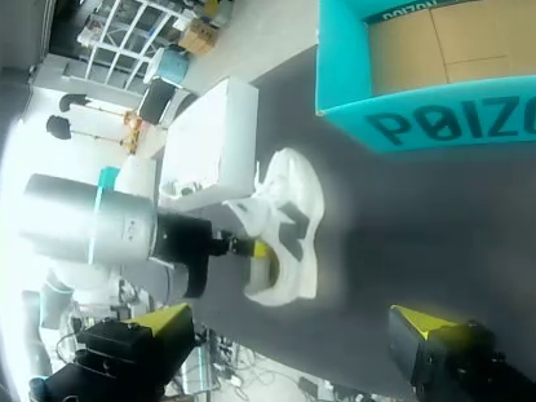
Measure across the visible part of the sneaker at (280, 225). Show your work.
Real span ≈ 24.3 cm
Opposite edges: (267, 167), (296, 297)
Span in pixels = sqrt((296 - 267)^2 + (297 - 167)^2) = 133 px
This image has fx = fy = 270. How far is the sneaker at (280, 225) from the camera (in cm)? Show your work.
Depth = focal length * real span / span in pixels = 270 * 24.3 / 133 = 49.3 cm
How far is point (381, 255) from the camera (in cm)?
40.2
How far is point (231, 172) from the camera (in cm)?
59.2
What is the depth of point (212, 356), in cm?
191.7
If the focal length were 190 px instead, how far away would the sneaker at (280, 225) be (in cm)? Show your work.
Depth = focal length * real span / span in pixels = 190 * 24.3 / 133 = 34.7 cm
